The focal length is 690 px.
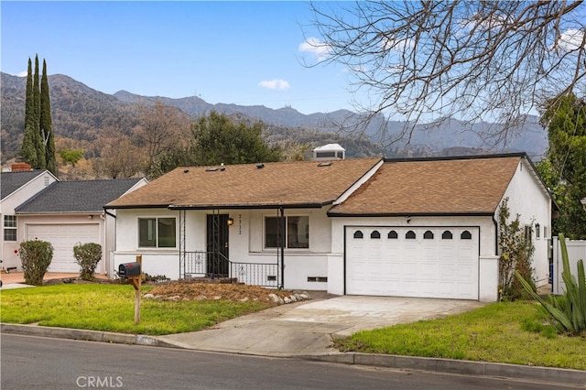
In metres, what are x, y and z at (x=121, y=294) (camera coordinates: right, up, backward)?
(-5.00, -2.89, -20.00)

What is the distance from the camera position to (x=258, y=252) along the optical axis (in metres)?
23.2

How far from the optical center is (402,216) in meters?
19.8

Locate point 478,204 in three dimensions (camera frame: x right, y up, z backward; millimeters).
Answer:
(5177, -268, -19172)

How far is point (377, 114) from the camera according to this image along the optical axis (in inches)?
426

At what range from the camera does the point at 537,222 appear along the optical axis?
24.9 m

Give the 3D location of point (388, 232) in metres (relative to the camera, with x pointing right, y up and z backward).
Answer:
(2.80, -1.09, -20.12)

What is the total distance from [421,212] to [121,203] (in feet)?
38.4

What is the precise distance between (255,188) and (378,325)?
11.0m

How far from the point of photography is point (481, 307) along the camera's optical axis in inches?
679

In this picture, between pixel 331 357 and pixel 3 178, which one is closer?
pixel 331 357

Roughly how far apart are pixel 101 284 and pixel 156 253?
7.24 feet

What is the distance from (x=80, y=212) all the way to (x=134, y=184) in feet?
10.4

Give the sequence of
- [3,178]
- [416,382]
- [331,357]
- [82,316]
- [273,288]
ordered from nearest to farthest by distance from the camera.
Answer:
[416,382] → [331,357] → [82,316] → [273,288] → [3,178]

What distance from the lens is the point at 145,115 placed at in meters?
70.7

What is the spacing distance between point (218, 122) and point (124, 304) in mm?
29131

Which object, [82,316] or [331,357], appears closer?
[331,357]

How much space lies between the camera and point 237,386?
934cm

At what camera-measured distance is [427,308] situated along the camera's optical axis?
56.0ft

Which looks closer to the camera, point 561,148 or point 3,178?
point 561,148

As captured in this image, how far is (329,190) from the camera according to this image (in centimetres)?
2238

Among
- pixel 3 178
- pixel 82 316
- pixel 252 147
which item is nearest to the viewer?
pixel 82 316

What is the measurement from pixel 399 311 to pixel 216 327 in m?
4.64
